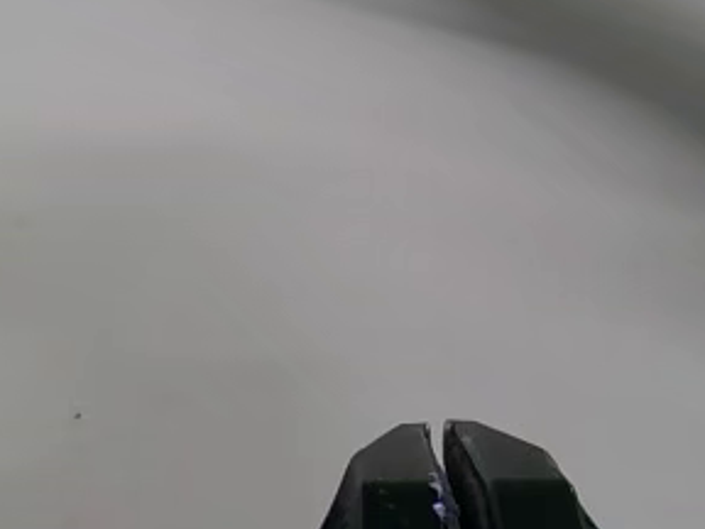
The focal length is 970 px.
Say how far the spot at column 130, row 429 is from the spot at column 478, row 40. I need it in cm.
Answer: 14.8 cm
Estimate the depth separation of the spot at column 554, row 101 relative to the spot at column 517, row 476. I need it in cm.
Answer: 16.7 cm
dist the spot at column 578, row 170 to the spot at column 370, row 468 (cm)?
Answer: 15.9 cm
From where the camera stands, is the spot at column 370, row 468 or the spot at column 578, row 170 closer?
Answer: the spot at column 370, row 468
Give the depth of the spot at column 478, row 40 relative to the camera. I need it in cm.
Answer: 25.8 cm
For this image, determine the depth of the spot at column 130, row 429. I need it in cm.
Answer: 15.9 cm
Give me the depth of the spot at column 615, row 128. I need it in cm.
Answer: 23.9 cm
